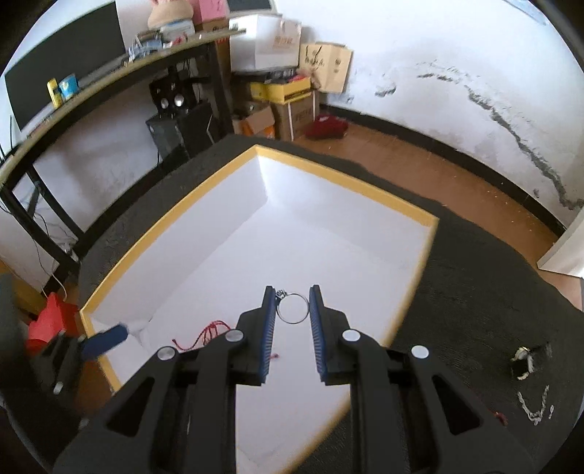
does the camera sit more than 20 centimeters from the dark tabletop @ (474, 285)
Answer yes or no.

yes

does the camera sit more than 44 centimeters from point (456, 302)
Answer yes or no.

no

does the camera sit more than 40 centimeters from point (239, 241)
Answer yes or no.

no

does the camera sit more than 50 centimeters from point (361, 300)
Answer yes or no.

no

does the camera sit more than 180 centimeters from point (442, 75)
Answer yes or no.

no

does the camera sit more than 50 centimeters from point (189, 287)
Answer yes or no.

no

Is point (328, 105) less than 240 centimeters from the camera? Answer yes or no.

yes

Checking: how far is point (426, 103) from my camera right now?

approximately 99.7 centimeters

